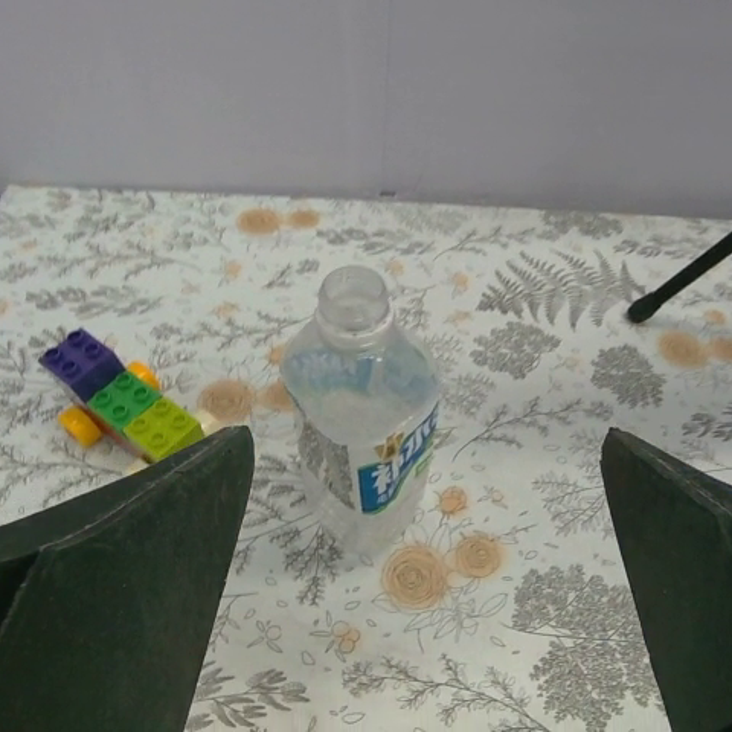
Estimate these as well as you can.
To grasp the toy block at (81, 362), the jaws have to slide left.
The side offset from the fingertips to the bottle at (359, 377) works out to 3.0 cm left.
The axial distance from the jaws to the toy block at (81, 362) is 14.7 cm.
